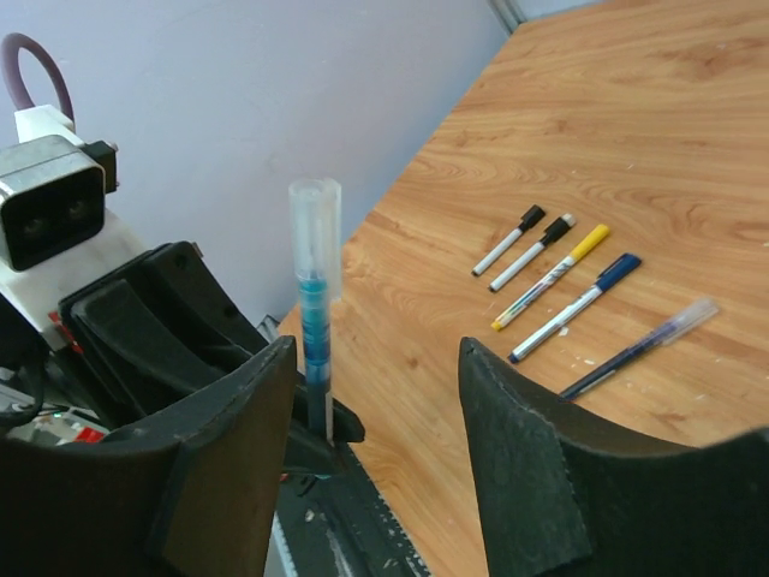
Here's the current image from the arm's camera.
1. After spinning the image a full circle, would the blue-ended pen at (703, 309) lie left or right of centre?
Right
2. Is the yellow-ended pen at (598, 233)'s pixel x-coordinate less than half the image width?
No
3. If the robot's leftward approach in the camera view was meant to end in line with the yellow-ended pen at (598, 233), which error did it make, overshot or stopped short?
Overshot
